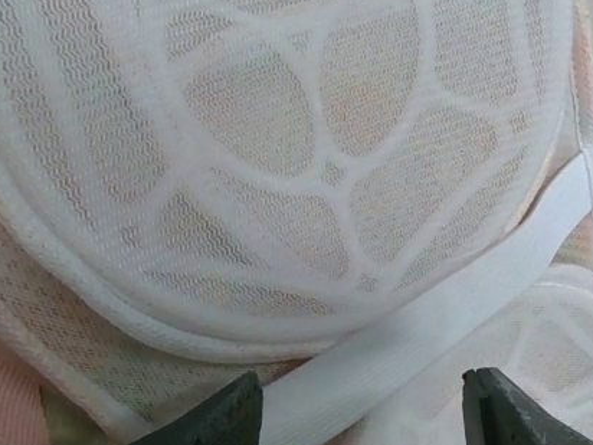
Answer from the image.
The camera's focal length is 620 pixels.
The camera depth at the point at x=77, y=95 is 0.133 metres.
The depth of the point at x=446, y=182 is 0.168 metres.
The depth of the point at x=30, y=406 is 0.141 metres.
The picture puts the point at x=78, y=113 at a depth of 0.133 metres.
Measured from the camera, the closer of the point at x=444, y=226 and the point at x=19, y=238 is the point at x=19, y=238.
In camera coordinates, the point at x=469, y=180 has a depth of 0.166 metres.
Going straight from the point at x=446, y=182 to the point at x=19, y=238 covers 0.103 metres.
